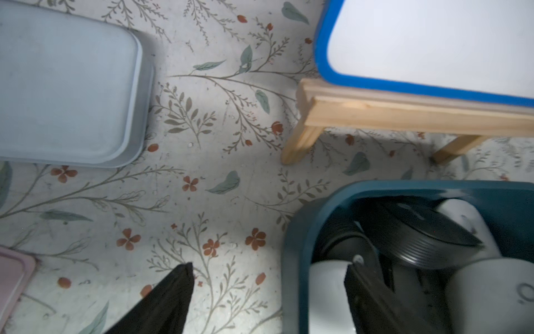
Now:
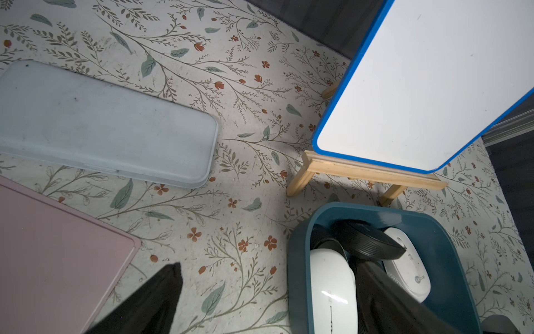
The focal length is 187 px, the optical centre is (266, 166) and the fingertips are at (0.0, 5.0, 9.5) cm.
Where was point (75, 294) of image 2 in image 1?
out of view
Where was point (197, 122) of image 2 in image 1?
[95, 43]
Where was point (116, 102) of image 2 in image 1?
out of view
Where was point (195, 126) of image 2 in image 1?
[89, 53]
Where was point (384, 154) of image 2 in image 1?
[463, 77]
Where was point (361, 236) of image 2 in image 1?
[405, 231]
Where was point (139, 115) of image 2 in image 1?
out of view
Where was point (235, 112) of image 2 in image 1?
[188, 24]
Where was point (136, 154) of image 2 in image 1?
out of view
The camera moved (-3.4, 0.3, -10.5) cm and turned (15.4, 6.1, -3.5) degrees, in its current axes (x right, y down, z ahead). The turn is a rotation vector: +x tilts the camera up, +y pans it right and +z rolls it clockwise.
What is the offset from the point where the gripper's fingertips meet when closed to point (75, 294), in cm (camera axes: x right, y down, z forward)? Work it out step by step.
Same point in image 1: out of view, so can't triangulate
Depth by eye ≈ 16.1 cm
Right of the camera ≈ -16.5 cm
Down from the camera ≈ 10.3 cm
Offset = (right, down, depth) - fingertips = (-16.5, 10.3, 16.1) - (0.0, 5.0, 9.5) = (-16.5, 5.3, 6.6) cm
If I closed now, would that point be between the fingertips? no
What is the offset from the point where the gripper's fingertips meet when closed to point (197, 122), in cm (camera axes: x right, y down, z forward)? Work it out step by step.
Same point in image 1: (95, 43)
Lens distortion: small
Without the rotation = (95, 43) rotated by (-15.4, -6.1, 3.5) degrees = (89, 87)
Parallax in x = 89 - 197 = -108 px
Pixels from centre = 89 - 266 = -177 px
Depth = (focal length × move right - pixels from centre × move ahead) / parallax = (187 × (-3.4) - (-177) × (-10.5)) / (-108) = (-635.8 - 1858.5) / (-108) = -2494.3 / (-108) = 23.1 cm
Right of the camera ≈ -8.5 cm
Down from the camera ≈ -5.1 cm
Offset = (right, down, depth) - fingertips = (-8.5, -5.1, 23.1) - (0.0, 5.0, 9.5) = (-8.5, -10.1, 13.6) cm
If I closed now, would that point be between the fingertips? no
